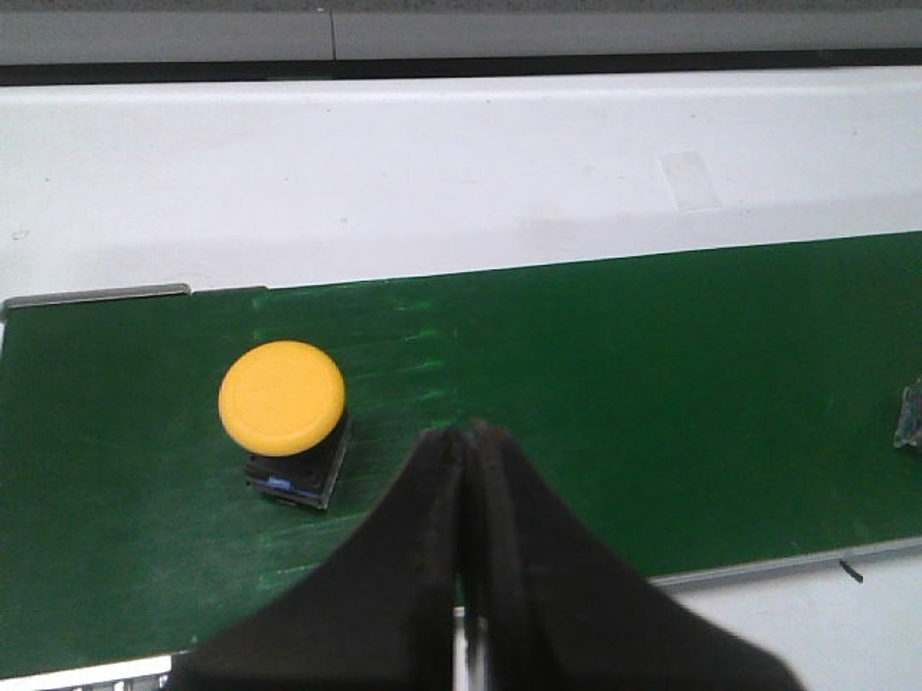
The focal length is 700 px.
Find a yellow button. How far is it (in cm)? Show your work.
Location: (283, 392)
Opposite edges: (219, 398), (345, 398)
Apparent size = 345 − 219 = 126 px
Real size ≈ 3.9 cm
Distance = focal length × real size / apparent size = 700 × 3.9 / 126 = 21.7 cm
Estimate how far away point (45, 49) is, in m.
0.444
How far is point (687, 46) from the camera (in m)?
0.513
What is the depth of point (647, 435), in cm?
30.4
